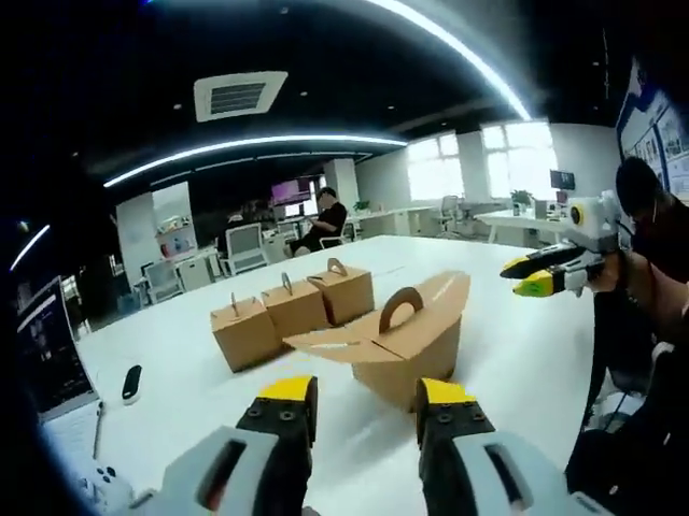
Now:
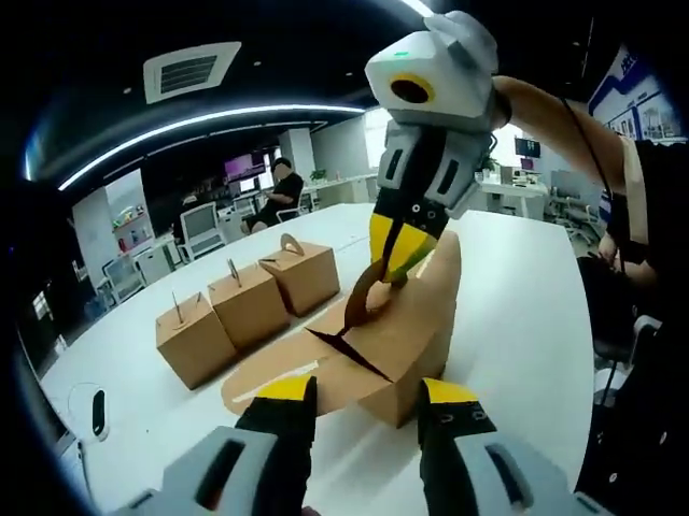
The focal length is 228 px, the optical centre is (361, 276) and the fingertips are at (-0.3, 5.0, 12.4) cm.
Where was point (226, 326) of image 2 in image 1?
[275, 324]
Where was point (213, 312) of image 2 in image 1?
[266, 311]
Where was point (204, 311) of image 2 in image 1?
[258, 310]
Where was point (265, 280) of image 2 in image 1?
[313, 292]
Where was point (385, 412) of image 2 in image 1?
[397, 397]
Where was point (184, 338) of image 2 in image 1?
[238, 328]
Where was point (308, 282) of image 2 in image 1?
[348, 298]
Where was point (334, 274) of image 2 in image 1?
[370, 295]
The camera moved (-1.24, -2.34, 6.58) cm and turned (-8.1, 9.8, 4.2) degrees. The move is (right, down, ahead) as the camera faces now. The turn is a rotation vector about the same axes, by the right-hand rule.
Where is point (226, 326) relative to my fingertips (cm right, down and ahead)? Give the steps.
Match in image 1: (275, 324)
Lens distortion: too large to triangulate
Depth ≈ 26.1 cm
Right of the camera ≈ -18.0 cm
Down from the camera ≈ 6.6 cm
From the fingertips = (right, down, depth) - fingertips = (-18.0, 6.6, 26.1) - (-0.3, 5.0, 12.4) = (-17.7, 1.6, 13.7) cm
Between the fingers? no
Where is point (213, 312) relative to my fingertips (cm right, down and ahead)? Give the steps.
Match in image 1: (266, 311)
Lens distortion: too large to triangulate
Depth ≈ 23.9 cm
Right of the camera ≈ -18.5 cm
Down from the camera ≈ 4.5 cm
From the fingertips = (right, down, depth) - fingertips = (-18.5, 4.5, 23.9) - (-0.3, 5.0, 12.4) = (-18.2, -0.5, 11.5) cm
Between the fingers? no
